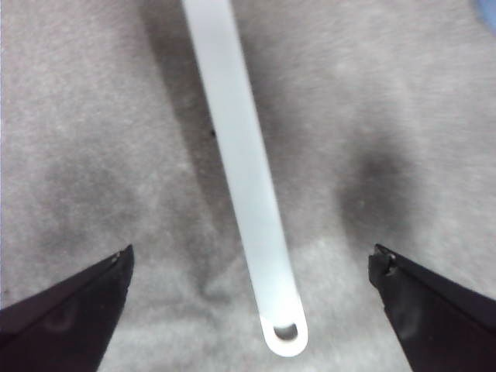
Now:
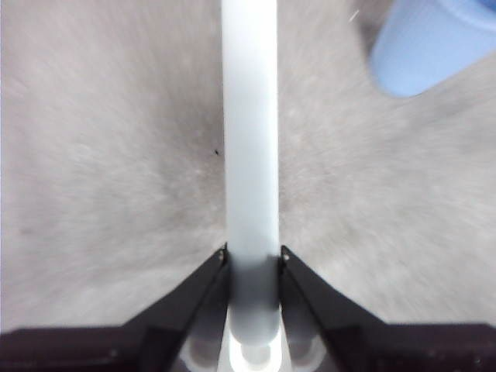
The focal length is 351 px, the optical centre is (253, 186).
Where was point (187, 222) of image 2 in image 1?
[165, 252]
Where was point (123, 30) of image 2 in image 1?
out of view
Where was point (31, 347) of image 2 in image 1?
on the gripper
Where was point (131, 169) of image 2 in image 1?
[72, 160]
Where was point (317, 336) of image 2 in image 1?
on the gripper
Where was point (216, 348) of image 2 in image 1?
on the gripper
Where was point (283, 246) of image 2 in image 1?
on the gripper
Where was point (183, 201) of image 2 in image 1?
[157, 216]
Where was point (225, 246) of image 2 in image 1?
on the gripper
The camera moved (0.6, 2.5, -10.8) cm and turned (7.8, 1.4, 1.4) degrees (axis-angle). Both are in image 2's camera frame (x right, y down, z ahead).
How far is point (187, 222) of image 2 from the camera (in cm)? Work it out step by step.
Match in image 1: (165, 252)
Lens distortion: small
Without the rotation = (165, 252) rotated by (-7.8, -1.4, -1.4) degrees = (155, 306)
Parallax in y = 306 − 222 = 84 px
Pixels from centre = 306 − 186 = 120 px
Depth = (focal length × move down − pixels from centre × move ahead) ÷ parallax = (351 × 2.5 − 120 × (-10.8)) ÷ 84 = (877.5 − (-1296)) ÷ 84 = 2173.5 ÷ 84 = 25.9 cm
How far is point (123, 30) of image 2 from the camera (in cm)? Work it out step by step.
Match in image 1: out of view, so can't triangulate
Depth by eye ≈ 29.1 cm
